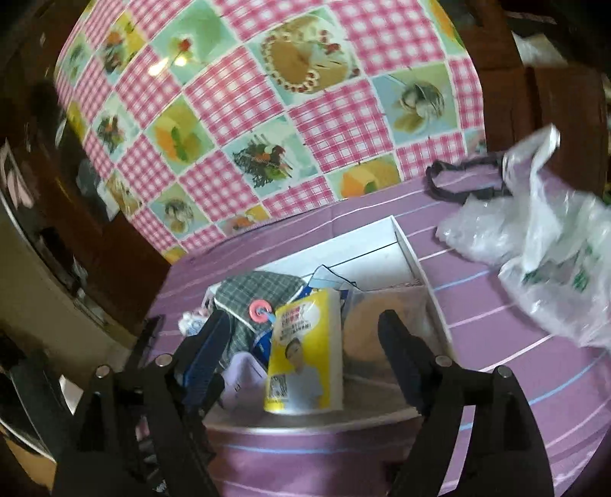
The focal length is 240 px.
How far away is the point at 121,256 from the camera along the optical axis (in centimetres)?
61.3

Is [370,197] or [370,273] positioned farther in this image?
[370,197]

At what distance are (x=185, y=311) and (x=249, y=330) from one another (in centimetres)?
22.3

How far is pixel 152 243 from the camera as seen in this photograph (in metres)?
0.525

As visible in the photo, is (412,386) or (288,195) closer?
(412,386)

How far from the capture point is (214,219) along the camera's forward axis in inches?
18.02

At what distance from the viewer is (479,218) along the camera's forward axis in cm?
16.4

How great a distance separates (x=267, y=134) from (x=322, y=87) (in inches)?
4.35

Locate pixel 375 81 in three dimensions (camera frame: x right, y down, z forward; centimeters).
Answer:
(9.8, -23.0, 24.4)

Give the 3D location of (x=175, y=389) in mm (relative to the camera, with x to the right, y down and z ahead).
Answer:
(-45, 48, 64)

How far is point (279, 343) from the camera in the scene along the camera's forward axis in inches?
7.52

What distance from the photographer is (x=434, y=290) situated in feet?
0.638

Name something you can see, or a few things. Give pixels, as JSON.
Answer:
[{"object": "plastic bag", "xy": [542, 245]}]

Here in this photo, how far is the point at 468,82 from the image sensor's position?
0.206 m

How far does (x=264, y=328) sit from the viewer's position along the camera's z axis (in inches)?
9.51

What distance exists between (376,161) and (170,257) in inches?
21.23

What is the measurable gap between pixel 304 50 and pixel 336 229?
0.857ft

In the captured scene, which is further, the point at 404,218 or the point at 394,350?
the point at 404,218
